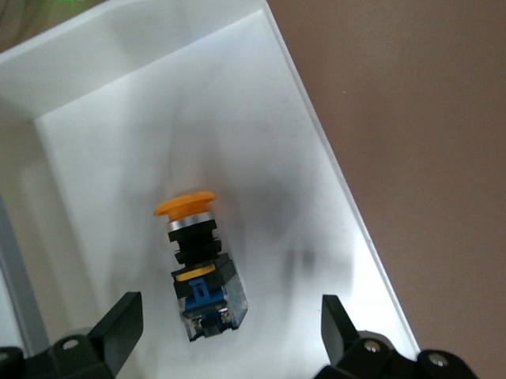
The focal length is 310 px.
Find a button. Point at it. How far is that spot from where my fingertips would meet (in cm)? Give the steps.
Where the fingertips would meet: at (234, 301), depth ≈ 16.4 cm
Button: at (199, 264), depth ≈ 17.1 cm
Forward = object depth - fingertip depth = 17.1 - 16.4 = 0.7 cm
Right of the fingertips ≈ -2.0 cm
Down from the fingertips ≈ -1.8 cm
Straight-line distance = √(forward² + right² + down²) = √(0.7² + (-2.0)² + (-1.8)²) = 2.8 cm
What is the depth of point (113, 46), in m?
0.19
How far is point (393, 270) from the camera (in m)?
0.38
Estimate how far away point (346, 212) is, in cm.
19.1
